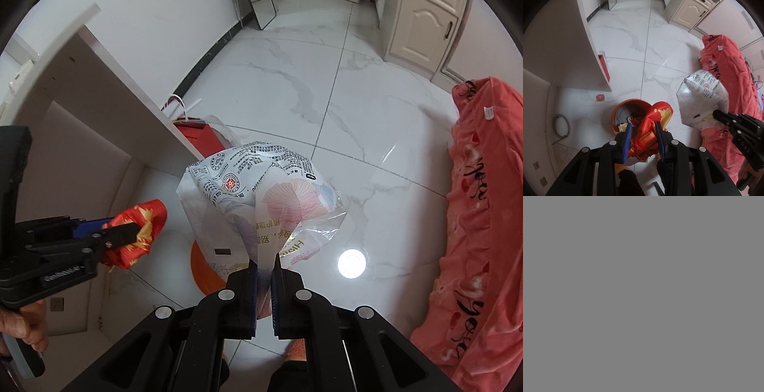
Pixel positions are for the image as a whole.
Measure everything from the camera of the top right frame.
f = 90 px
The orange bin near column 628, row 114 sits 64 centimeters from the camera.
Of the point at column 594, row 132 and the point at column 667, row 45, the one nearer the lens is the point at column 594, row 132.
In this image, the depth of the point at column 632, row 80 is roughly 69 centimeters.
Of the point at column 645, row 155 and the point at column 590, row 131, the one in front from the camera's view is the point at column 645, row 155.
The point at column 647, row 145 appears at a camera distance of 9 centimeters.
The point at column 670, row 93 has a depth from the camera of 74 centimeters.
